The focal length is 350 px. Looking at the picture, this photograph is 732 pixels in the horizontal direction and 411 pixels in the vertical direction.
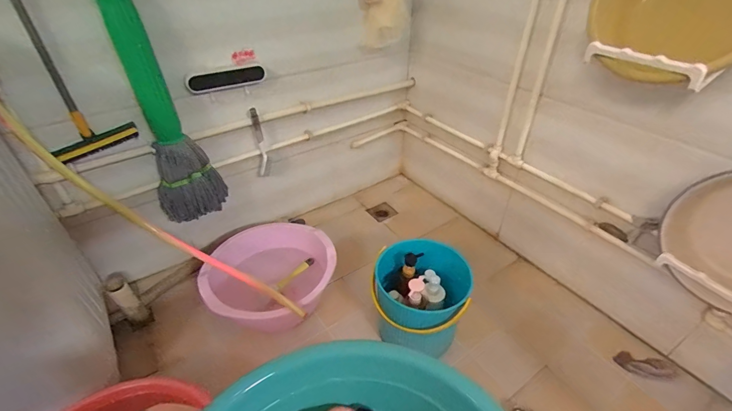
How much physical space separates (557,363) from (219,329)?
1.015 meters

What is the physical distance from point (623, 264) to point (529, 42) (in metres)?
0.711

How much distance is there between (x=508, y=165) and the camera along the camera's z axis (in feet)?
3.954

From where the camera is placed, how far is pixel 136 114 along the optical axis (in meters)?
0.977

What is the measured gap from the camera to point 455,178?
168.4cm

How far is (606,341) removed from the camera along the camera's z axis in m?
1.074

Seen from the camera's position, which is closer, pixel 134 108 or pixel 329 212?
pixel 134 108

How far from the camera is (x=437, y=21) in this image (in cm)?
131.9

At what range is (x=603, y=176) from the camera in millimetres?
977

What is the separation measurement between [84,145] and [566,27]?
1.268m

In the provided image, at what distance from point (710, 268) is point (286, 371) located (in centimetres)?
93.3

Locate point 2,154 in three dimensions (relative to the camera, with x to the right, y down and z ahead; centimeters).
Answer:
(-81.8, -11.6, 79.3)

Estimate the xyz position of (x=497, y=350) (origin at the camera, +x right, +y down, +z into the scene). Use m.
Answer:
(0.387, 0.427, 1.041)

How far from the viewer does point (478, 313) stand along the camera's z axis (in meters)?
1.126

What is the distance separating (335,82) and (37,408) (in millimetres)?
1152

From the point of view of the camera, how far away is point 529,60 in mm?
1013

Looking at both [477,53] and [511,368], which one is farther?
[477,53]

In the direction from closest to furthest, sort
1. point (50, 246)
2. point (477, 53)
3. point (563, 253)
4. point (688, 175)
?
point (688, 175) → point (50, 246) → point (563, 253) → point (477, 53)

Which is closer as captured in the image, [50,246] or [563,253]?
[50,246]

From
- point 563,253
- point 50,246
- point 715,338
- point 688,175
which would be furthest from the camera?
point 563,253

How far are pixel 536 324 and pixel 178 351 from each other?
111.5cm

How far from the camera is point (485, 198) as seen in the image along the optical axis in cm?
167.7

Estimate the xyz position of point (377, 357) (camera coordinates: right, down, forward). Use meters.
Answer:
(0.015, 0.203, 0.471)
